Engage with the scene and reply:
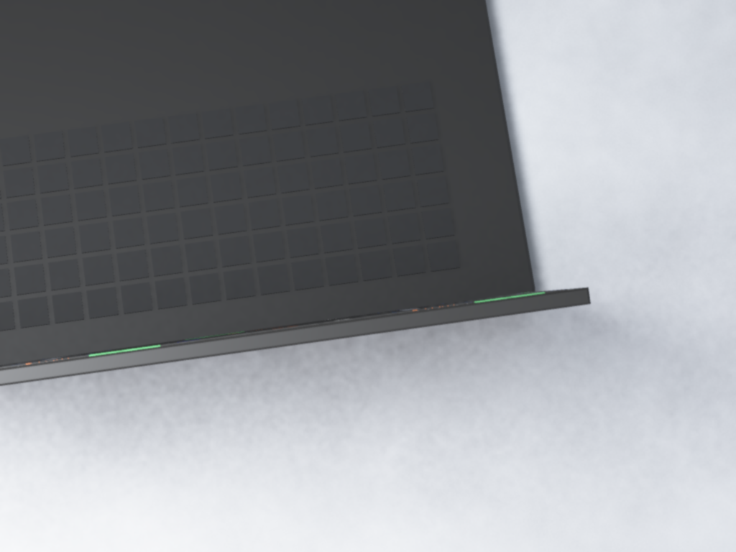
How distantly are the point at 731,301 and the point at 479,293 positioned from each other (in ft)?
0.464

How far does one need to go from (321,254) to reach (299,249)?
0.041 feet

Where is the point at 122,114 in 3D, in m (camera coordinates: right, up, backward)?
(-0.138, 0.091, -1.370)

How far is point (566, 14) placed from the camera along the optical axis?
1.403 metres

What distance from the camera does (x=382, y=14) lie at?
1.389 m

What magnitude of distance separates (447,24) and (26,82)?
24.1 cm

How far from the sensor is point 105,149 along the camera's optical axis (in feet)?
4.473

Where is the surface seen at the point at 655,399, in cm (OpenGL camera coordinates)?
(15.8, -6.8, -133.9)

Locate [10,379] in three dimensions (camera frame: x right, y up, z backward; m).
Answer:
(-0.165, -0.048, -1.121)

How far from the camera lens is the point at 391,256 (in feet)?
4.423

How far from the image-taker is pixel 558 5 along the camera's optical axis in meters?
1.405

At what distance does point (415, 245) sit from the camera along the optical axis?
1.350 m

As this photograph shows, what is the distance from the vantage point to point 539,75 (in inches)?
54.81

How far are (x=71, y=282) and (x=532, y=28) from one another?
11.93 inches

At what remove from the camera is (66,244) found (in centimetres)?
134.7

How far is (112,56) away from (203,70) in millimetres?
52

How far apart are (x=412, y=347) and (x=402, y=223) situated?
6.9 centimetres

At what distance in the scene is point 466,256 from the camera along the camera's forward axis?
4.424 ft
